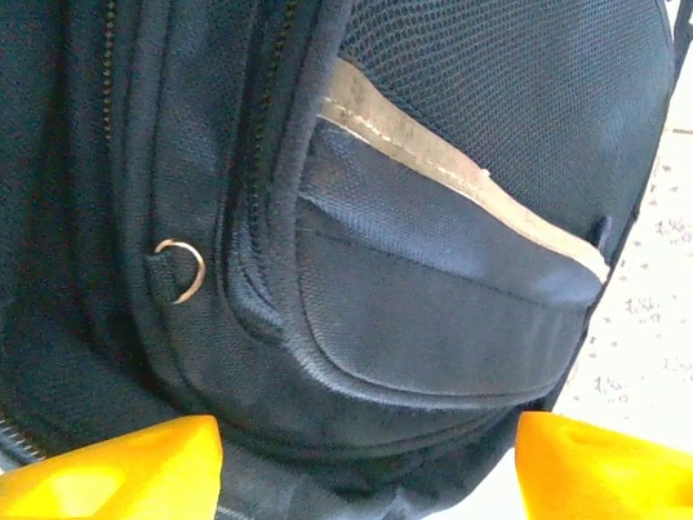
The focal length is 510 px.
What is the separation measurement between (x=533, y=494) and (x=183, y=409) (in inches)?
3.04

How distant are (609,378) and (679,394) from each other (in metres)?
0.074

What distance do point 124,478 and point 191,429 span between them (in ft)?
0.048

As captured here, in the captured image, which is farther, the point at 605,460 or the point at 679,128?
the point at 679,128

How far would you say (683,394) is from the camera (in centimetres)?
58.1

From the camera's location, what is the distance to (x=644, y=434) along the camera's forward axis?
0.591 m

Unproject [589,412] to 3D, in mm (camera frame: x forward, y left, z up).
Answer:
(629, -303, -190)

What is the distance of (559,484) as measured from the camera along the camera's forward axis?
0.246 ft

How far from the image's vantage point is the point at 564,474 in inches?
2.86

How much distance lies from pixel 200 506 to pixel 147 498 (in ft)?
0.072

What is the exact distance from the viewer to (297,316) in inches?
4.36

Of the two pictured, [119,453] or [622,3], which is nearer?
[119,453]

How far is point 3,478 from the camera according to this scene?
7.0 centimetres

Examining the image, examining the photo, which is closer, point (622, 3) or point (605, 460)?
point (605, 460)

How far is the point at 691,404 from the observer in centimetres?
57.5

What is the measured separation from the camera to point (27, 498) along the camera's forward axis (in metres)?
0.065

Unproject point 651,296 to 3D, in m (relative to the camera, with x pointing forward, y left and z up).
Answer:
(0.627, -0.382, -0.045)

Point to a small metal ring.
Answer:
(181, 265)
